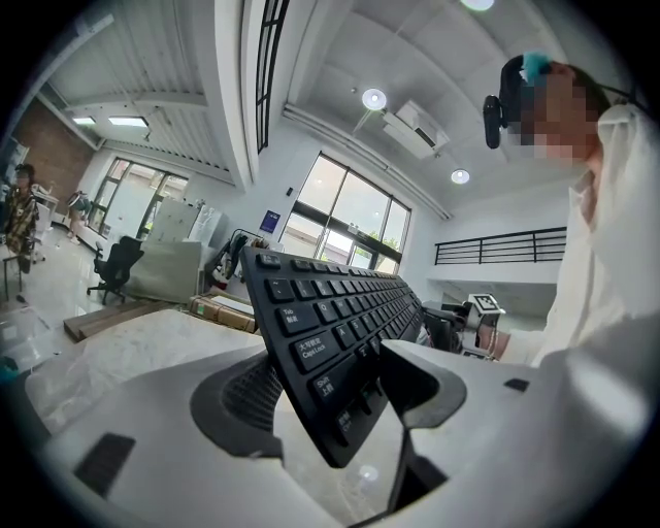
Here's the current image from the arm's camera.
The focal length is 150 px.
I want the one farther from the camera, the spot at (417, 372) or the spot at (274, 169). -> spot at (274, 169)
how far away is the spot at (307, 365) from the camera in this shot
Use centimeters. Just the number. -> 8
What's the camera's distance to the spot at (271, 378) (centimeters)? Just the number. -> 8
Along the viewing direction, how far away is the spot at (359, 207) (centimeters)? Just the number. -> 363
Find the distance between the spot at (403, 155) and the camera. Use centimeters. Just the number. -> 315
